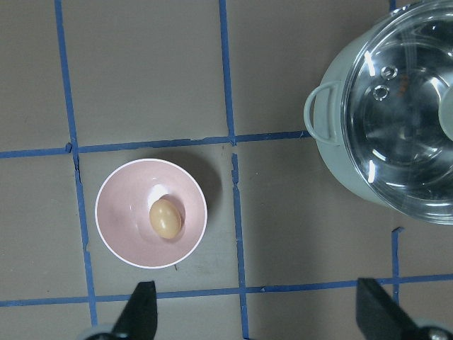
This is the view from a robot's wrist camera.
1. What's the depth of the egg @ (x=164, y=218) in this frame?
Approximately 18in
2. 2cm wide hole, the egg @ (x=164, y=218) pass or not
Nope
